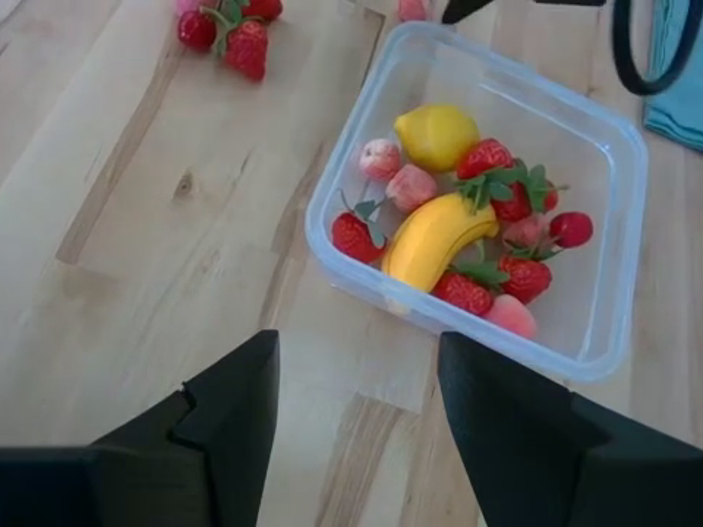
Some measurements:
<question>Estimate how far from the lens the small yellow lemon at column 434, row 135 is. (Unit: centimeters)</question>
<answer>29.5 cm</answer>
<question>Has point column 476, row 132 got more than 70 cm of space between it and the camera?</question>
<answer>No</answer>
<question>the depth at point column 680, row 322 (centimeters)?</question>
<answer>34.5 cm</answer>
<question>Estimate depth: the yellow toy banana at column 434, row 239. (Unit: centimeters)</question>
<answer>27.2 cm</answer>
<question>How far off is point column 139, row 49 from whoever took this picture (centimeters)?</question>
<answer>30.2 cm</answer>
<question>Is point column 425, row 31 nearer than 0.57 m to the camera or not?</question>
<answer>Yes</answer>
